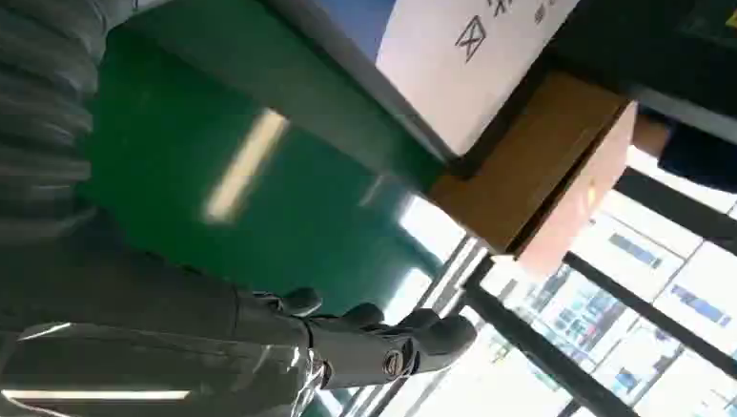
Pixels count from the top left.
The picture puts point [484, 291] at a depth of 284.0 cm.
Of point [462, 20] and point [206, 39], the one in front from the camera's view is point [206, 39].
The range from the camera to point [696, 303] is 225.8 cm.
The distance from the camera to point [344, 93] is 31.0 cm.
The distance from the camera to point [207, 22] is 21.9 cm.
The depth of point [695, 56] is 33.8 cm.
